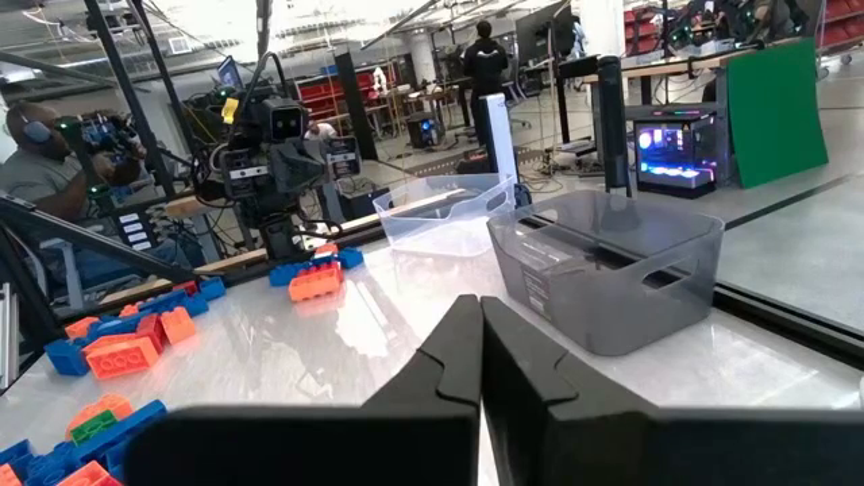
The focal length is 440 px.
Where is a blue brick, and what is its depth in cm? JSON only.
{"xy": [64, 355], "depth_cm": 60.3}
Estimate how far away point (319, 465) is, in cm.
3.5
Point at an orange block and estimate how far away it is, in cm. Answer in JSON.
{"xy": [124, 358], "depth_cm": 58.3}
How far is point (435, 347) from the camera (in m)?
0.075
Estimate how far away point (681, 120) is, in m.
2.860
